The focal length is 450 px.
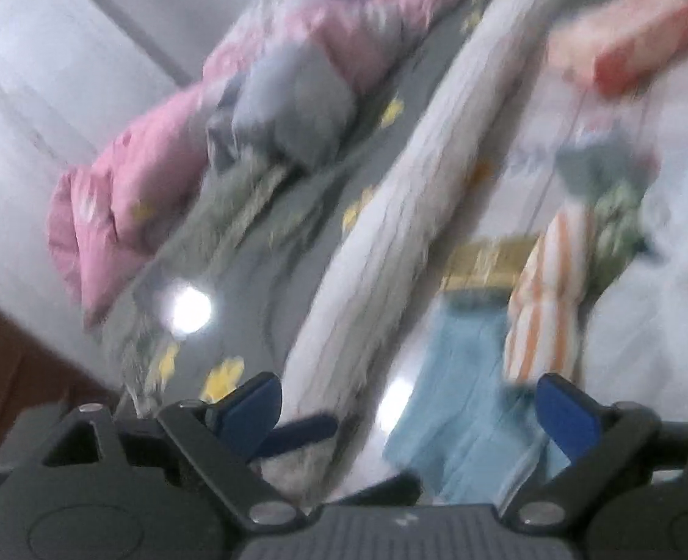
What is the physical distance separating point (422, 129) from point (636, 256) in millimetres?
305

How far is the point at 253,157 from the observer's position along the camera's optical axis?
800mm

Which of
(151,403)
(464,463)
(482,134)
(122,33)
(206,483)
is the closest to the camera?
(206,483)

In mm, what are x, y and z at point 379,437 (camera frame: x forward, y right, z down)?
(350, 26, 125)

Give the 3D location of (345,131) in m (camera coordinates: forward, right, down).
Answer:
(0.716, -0.002, -0.241)

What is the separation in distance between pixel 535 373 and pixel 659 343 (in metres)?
0.082

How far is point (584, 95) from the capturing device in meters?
0.431

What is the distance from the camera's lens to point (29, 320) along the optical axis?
2.241 metres

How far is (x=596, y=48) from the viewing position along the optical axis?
381 millimetres

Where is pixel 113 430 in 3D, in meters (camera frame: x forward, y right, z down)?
(0.079, -0.047, 0.029)

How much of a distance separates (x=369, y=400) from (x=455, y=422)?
0.313 ft

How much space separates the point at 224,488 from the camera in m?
0.066

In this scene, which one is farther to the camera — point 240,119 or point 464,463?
point 240,119

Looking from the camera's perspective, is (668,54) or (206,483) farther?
(668,54)

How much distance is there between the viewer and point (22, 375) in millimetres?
2222

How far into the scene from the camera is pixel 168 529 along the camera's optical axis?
0.053 meters

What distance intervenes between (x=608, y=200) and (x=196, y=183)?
3.251 feet

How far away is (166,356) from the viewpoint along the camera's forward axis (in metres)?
0.621

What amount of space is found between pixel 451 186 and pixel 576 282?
0.195 meters

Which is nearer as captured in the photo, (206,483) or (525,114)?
(206,483)

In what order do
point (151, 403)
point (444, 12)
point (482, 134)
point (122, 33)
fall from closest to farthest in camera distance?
point (482, 134)
point (151, 403)
point (444, 12)
point (122, 33)

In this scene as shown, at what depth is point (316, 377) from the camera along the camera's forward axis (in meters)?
0.369

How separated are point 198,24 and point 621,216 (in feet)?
12.590
